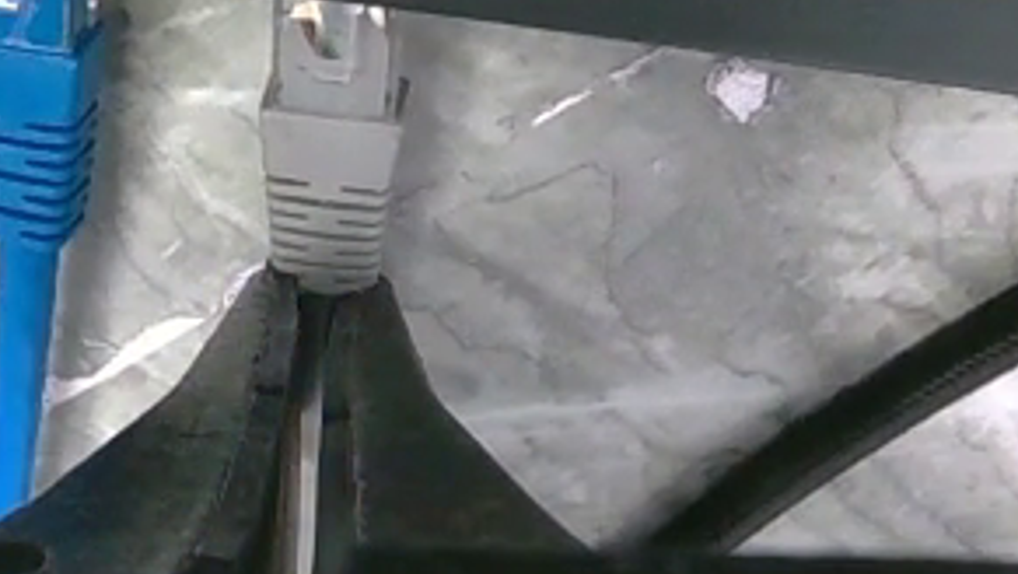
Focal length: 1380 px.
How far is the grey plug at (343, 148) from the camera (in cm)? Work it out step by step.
True size ≈ 1.3 cm
Opposite edges: (260, 137), (396, 155)
Size in the image = √((396 − 260)² + (155 − 137)²) = 137 px
Depth = focal length × true size ÷ size in the image = 1380 × 1.3 ÷ 137 = 13.1 cm
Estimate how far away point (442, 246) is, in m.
0.148
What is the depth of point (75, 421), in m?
0.164
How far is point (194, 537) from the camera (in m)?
0.078
